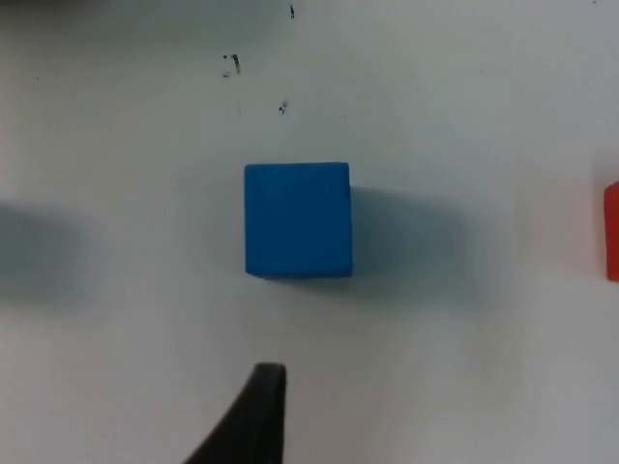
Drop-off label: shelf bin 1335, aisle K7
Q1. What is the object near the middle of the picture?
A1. It is a blue cube.

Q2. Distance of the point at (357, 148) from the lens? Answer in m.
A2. 0.319 metres or so.

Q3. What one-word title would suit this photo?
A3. Cube

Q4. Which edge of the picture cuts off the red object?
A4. The right edge

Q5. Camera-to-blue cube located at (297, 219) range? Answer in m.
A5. Close to 0.264 metres.

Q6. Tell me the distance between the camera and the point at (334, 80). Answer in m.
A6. Roughly 0.325 metres from the viewpoint.

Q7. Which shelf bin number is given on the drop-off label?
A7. Bin 1335

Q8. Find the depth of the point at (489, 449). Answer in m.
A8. Somewhere near 0.293 metres.

